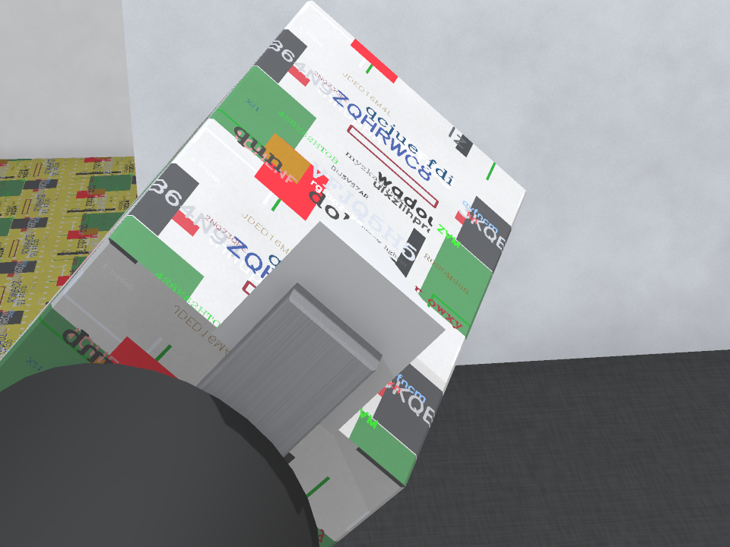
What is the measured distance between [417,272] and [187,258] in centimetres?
6.7

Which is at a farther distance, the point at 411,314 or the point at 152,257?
the point at 152,257

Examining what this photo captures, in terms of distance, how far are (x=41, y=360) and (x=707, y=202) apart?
2.111 ft

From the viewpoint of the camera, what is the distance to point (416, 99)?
0.406m

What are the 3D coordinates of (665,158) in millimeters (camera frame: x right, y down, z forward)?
(169, -65, 893)

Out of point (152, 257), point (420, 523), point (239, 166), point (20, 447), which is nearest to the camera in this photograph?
point (20, 447)

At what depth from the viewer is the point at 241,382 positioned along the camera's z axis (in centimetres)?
27.1

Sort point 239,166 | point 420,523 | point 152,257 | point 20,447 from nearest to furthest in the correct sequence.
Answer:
point 20,447 → point 152,257 → point 239,166 → point 420,523

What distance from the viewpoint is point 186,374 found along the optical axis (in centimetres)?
31.2

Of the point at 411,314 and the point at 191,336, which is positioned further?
the point at 191,336

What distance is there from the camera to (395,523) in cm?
77.6

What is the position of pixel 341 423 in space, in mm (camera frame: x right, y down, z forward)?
(-4, 26, 277)

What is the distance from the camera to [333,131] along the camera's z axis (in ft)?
1.221

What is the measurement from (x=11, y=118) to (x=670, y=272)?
2.601m

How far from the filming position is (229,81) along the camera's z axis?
854 millimetres

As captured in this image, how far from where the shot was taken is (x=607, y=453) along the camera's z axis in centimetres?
83.5

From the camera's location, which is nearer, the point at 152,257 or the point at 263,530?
the point at 263,530

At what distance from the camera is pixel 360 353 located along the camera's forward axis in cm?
26.5

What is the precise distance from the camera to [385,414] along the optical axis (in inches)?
12.62

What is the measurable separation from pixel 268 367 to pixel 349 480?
0.054 metres

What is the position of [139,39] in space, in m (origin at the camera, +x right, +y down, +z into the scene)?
(-0.119, -0.124, 0.841)

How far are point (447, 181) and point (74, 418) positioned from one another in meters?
0.157
